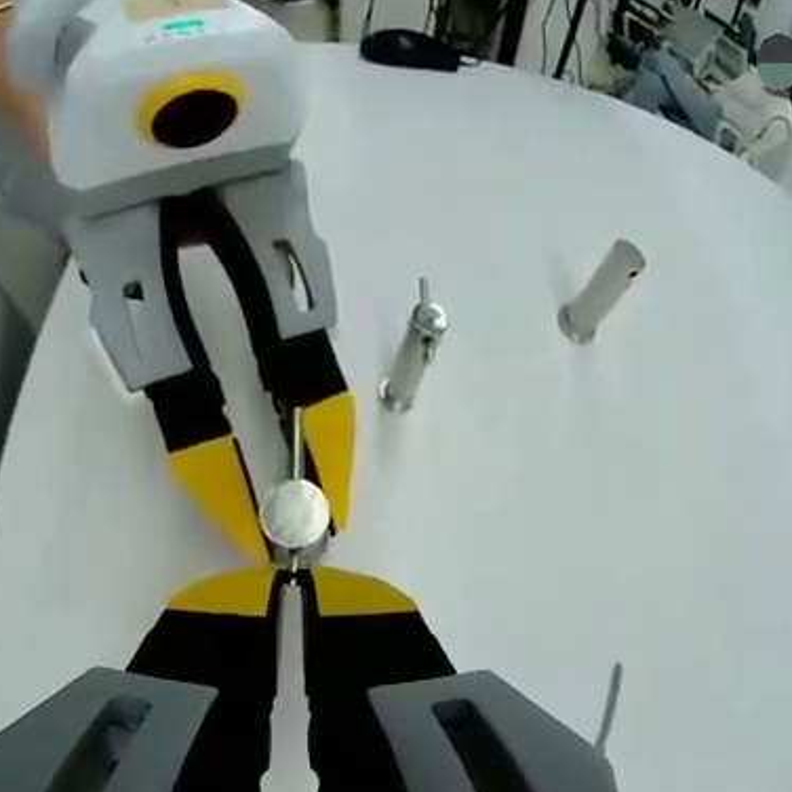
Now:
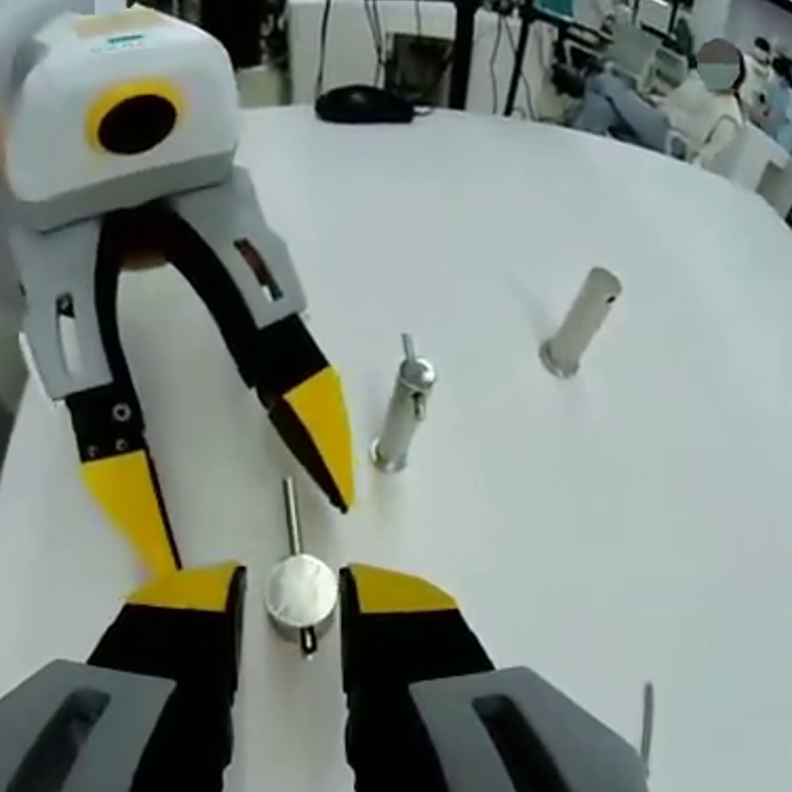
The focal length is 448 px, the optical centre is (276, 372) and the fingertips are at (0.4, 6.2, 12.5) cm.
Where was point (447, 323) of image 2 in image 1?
[468, 274]
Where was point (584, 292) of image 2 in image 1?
[608, 263]
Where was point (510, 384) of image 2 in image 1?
[524, 342]
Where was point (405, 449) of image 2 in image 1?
[413, 391]
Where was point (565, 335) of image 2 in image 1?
[584, 302]
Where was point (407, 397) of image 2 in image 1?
[418, 340]
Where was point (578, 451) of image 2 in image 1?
[582, 420]
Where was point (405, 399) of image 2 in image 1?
[416, 342]
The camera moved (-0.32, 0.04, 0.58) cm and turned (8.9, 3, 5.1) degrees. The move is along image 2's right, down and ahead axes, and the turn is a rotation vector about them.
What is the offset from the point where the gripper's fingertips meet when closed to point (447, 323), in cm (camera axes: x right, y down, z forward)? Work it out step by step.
In image 1: (468, 274)
Lens distortion: too large to triangulate
Depth by eye ≈ 24.2 cm
Right of the camera ≈ 9.8 cm
Down from the camera ≈ -2.8 cm
Offset = (right, down, depth) − fingertips = (9.8, -2.8, 24.2) − (0.4, 6.2, 12.5) = (9.4, -9.0, 11.7) cm
Between the fingers? no
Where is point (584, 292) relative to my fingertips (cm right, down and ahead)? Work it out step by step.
In image 1: (608, 263)
Lens distortion: too large to triangulate
Depth by eye ≈ 18.2 cm
Right of the camera ≈ 15.3 cm
Down from the camera ≈ -4.0 cm
Offset = (right, down, depth) − fingertips = (15.3, -4.0, 18.2) − (0.4, 6.2, 12.5) = (14.9, -10.2, 5.7) cm
Between the fingers? no
